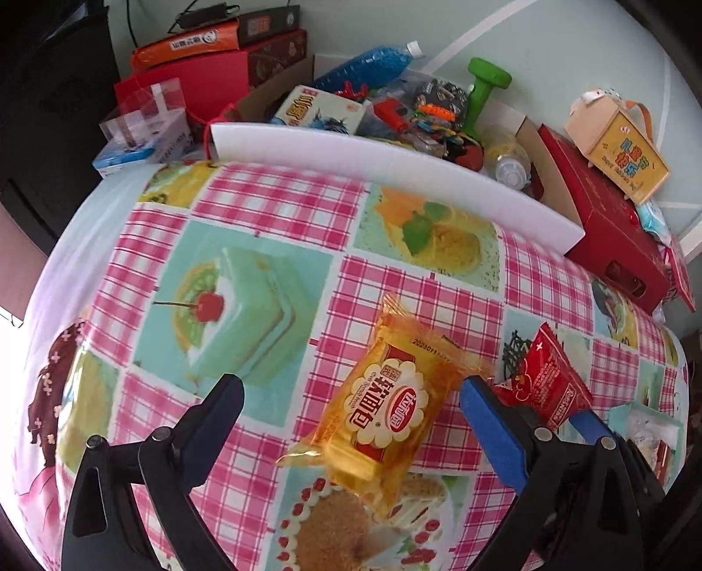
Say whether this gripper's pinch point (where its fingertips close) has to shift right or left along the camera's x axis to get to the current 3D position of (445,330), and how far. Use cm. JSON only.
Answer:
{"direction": "right", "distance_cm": 6.4}

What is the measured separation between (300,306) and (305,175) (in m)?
0.116

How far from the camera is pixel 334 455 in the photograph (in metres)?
0.107

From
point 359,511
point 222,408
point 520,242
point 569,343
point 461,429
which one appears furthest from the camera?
point 520,242

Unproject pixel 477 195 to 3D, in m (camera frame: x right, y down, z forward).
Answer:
(0.116, -0.096, 0.213)

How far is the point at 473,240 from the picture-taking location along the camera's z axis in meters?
0.197

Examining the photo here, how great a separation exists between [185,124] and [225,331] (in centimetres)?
36.1

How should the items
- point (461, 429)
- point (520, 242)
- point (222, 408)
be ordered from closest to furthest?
point (222, 408) < point (461, 429) < point (520, 242)

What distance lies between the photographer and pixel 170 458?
0.056 m

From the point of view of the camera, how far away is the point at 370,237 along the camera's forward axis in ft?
0.612

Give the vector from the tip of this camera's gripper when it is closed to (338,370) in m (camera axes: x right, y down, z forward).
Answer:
(-0.006, 0.006, 0.027)

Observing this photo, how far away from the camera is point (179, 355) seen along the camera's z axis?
0.148 m

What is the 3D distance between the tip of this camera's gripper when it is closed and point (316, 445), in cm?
5.2

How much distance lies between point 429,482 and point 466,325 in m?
0.108

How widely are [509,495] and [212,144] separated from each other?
423mm

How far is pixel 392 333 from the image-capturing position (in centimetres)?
13.2

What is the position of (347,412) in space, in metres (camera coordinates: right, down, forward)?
(-0.001, 0.048, 0.112)

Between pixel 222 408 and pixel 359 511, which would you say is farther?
pixel 359 511

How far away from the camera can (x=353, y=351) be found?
0.162 m

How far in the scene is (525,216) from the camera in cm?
21.2

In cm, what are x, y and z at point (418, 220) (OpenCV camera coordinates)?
(5.3, -6.3, 19.7)

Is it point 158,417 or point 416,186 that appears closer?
point 158,417

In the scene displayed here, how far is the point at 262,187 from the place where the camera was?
19.3 centimetres

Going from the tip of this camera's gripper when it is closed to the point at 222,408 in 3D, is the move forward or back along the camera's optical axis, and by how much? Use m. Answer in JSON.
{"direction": "back", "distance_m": 0.044}

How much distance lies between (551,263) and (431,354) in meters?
0.182

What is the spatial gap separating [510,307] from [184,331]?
0.234 meters

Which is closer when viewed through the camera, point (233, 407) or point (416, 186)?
point (233, 407)
